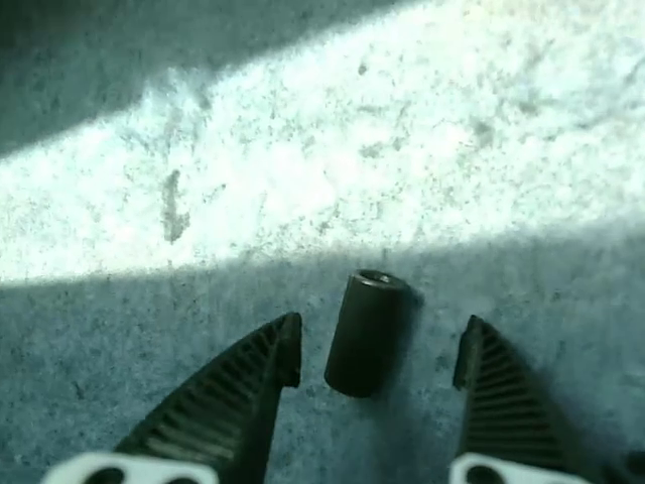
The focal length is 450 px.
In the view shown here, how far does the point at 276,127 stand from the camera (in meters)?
0.161

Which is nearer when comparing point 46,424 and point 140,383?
point 140,383

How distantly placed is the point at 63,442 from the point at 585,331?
240 millimetres

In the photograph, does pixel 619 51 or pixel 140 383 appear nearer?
pixel 619 51

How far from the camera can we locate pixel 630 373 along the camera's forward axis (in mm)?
115

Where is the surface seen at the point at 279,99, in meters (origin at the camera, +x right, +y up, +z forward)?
(-0.019, 0.050, 0.159)

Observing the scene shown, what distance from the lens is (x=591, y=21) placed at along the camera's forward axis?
0.380ft

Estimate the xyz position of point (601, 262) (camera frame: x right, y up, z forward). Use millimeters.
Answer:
(68, -5, 117)

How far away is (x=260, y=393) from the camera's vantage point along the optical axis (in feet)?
0.296

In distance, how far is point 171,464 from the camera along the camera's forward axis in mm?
72

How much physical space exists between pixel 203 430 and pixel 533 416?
0.220 feet

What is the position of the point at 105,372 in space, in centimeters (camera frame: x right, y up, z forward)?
(-10.5, -5.9, 20.9)

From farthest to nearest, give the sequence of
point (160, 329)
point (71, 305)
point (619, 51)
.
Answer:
point (71, 305), point (160, 329), point (619, 51)

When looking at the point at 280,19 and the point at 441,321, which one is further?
the point at 280,19

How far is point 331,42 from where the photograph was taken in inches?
5.89

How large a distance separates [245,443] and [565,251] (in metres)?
0.093

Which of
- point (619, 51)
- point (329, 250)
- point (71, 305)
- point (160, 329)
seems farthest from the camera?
point (71, 305)

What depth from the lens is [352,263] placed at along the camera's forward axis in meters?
0.149

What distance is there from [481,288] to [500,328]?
12 mm

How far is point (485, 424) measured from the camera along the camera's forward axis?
9.3cm

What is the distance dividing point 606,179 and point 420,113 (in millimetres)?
53

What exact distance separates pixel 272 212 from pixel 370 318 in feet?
0.184

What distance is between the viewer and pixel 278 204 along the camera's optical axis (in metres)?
0.161
